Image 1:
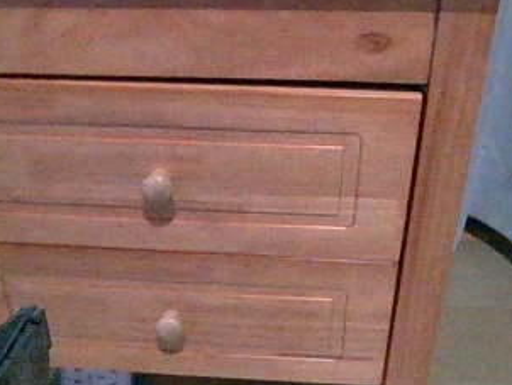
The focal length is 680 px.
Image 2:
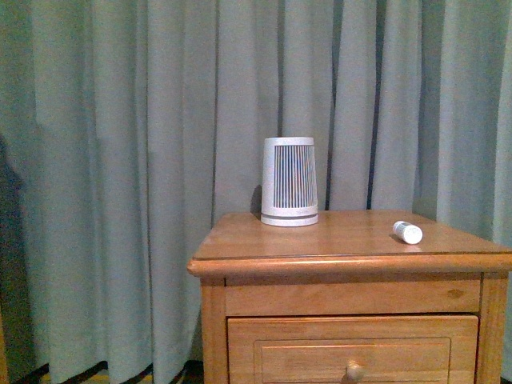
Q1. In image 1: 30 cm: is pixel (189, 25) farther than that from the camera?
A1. yes

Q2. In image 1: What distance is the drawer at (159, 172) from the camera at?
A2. approximately 51.8 cm

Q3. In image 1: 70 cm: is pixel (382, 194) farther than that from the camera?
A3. no

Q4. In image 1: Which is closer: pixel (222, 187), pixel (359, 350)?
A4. pixel (222, 187)

